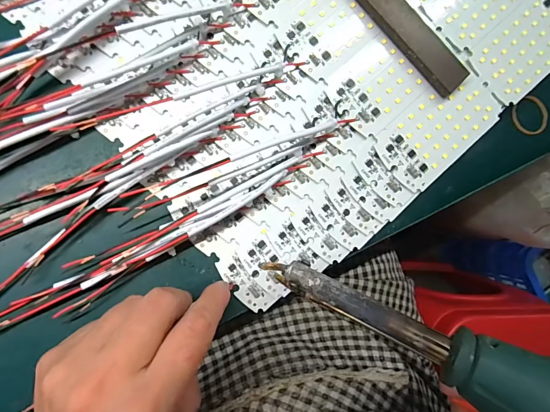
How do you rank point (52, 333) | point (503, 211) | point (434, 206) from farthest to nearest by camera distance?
point (503, 211), point (434, 206), point (52, 333)

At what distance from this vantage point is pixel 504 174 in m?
0.27

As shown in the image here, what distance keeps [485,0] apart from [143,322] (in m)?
0.29

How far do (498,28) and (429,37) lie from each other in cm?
5.8

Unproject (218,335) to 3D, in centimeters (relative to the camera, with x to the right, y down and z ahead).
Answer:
(-5.2, 11.9, 31.6)

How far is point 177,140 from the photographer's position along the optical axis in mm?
208

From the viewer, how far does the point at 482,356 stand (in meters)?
0.15

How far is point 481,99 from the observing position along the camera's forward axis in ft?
0.75

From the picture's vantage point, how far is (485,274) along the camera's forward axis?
35.34 inches

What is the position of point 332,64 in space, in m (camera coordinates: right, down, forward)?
(0.038, -0.094, 0.222)

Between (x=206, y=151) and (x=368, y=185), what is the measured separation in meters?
0.11

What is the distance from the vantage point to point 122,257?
209 millimetres

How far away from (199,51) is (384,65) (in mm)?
125

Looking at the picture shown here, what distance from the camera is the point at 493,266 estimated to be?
0.85 meters

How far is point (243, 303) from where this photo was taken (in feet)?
0.76

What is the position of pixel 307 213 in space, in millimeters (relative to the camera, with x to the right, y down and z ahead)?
(23, 5, 234)

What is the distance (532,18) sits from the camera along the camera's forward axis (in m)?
0.23

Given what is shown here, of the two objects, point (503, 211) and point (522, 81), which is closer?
point (522, 81)

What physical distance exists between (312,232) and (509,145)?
179 millimetres

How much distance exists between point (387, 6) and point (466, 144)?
0.347 ft

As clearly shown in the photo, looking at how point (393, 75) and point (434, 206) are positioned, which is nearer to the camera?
point (393, 75)

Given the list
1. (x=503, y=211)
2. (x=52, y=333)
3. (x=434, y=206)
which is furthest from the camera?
(x=503, y=211)

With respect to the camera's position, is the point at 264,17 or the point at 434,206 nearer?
the point at 264,17
